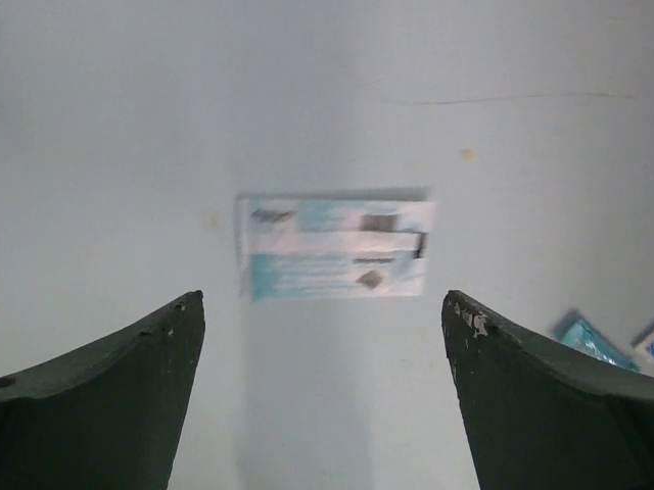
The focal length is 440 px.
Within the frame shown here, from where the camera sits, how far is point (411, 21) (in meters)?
0.205

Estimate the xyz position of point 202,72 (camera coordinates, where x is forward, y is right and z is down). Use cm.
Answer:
(20.2, -5.7, -7.9)

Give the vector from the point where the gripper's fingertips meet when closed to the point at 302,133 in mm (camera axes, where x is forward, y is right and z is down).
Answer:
(70, -10, -75)

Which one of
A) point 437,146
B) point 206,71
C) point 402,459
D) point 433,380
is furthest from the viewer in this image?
point 402,459

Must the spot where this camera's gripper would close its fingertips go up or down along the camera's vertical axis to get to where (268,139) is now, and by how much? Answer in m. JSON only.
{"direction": "up", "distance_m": 0.072}

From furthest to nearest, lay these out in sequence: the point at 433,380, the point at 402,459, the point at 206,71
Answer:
the point at 402,459, the point at 433,380, the point at 206,71

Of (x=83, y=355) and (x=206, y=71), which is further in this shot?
(x=206, y=71)

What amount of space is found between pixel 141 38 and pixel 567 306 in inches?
11.26

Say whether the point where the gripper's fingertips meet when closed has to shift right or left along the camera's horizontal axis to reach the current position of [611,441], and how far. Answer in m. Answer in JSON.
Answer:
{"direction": "right", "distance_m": 0.042}

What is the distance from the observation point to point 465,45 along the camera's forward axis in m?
0.213

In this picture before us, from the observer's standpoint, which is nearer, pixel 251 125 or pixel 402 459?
pixel 251 125

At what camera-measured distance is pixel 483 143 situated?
23.3cm

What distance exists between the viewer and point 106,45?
0.632ft

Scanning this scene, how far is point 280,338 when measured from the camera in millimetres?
263

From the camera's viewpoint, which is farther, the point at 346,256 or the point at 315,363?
the point at 315,363

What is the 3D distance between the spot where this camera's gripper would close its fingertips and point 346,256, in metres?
0.101

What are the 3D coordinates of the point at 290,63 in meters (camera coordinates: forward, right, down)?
(0.205, -0.017, -0.085)

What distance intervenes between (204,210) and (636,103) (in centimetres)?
23.8

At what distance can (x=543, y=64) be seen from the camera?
0.221 metres

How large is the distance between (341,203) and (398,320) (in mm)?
84

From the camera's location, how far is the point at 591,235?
0.867ft

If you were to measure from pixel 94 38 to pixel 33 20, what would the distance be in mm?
25

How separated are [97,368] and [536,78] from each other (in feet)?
0.764

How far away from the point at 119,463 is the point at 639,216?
29.6 cm

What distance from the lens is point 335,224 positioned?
24.0 centimetres

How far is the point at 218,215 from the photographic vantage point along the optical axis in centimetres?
22.9

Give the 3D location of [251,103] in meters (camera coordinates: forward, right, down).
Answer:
(0.210, -0.036, -0.068)
